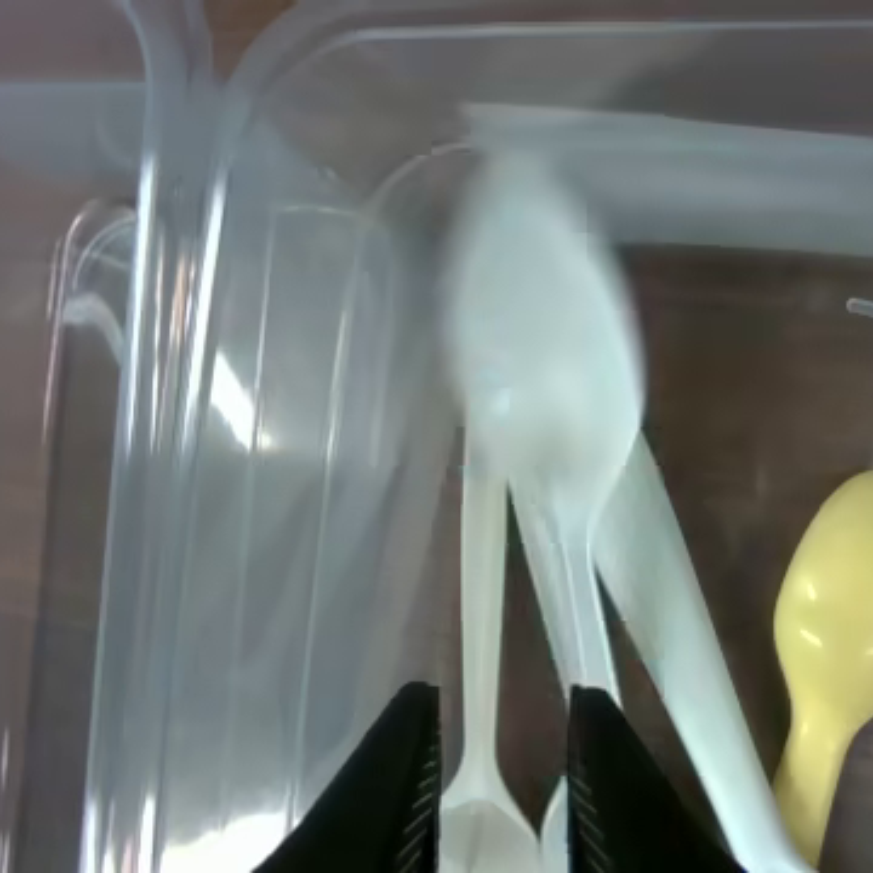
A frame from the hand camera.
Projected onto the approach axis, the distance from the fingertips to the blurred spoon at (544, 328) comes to 4 inches.
